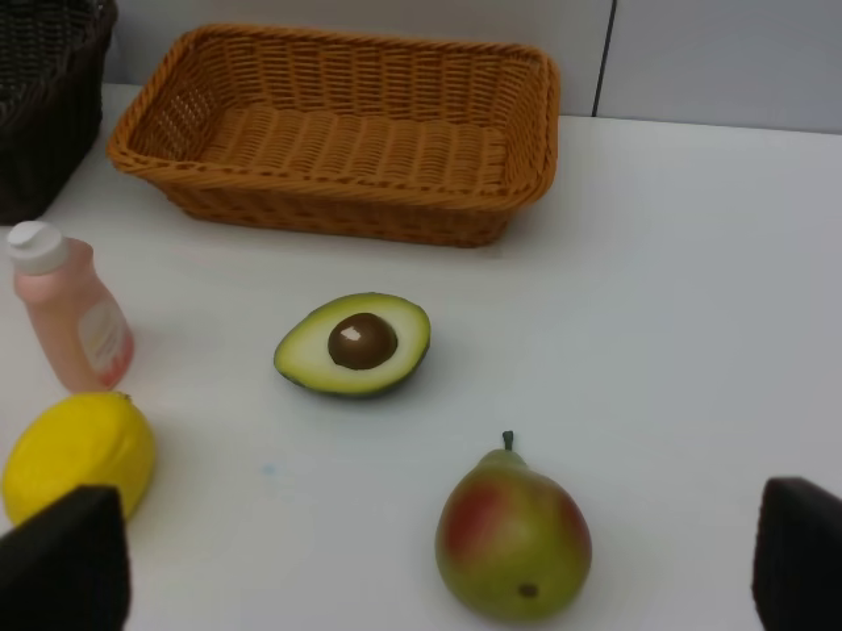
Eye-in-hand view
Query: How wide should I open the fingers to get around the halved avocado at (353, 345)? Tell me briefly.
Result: Approximately 3.5 inches.
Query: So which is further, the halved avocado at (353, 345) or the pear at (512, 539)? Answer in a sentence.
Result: The halved avocado is the more distant one.
